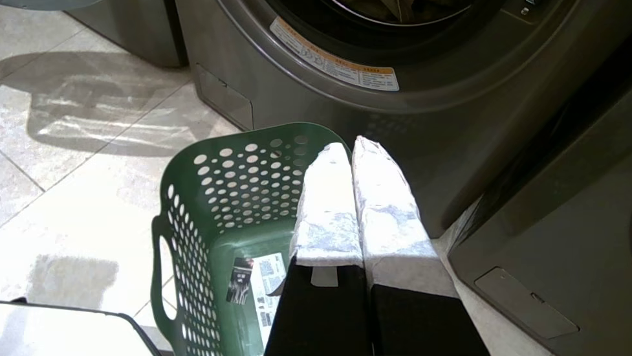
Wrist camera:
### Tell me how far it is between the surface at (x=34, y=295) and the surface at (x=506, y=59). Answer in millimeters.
903

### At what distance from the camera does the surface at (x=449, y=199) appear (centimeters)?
75.7

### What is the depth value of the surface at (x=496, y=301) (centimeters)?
83.2

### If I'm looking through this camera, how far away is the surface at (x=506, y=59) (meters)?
0.522

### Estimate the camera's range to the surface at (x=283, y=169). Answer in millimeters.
736

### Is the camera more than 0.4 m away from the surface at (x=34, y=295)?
Yes.

